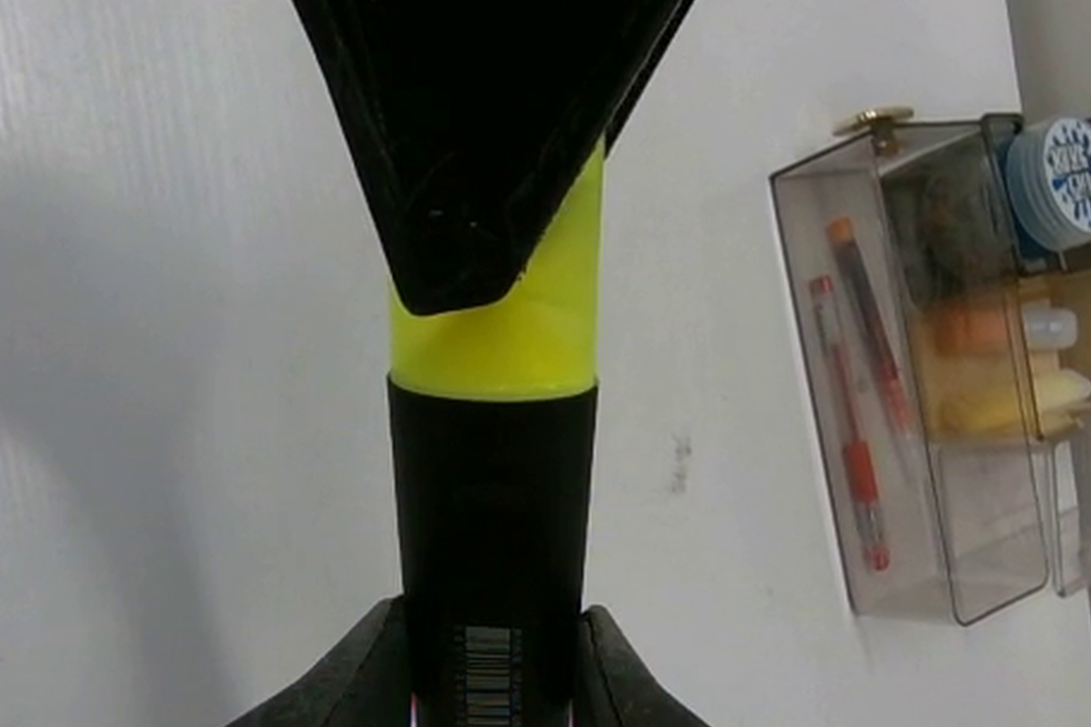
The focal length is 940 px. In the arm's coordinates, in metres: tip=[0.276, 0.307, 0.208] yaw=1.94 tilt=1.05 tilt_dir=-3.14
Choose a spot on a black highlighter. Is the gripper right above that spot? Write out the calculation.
Black highlighter: pixel (491, 536)
Going straight down, the gripper lands at: (491, 625)
Gap right in the image: about -0.011 m
Gap up in the image: about 0.013 m
Image right, in the arm's axes = (cos(yaw), sin(yaw)) = (cos(1.94), sin(1.94)) = (-0.361, 0.933)
Image up, in the arm's axes = (-sin(yaw), cos(yaw)) = (-0.933, -0.361)
Move = gap right * image right + gap up * image up = -0.011 * (-0.361, 0.933) + 0.013 * (-0.933, -0.361) = (-0.008, -0.015) m
Target = tip + move = (0.276, 0.307) + (-0.008, -0.015) = (0.268, 0.292) m
Distance to move = sqrt((-0.008)^2 + (-0.015)^2) = 0.017 m
Lined up (within 0.02 m)? 0.017 < 0.02, so yes
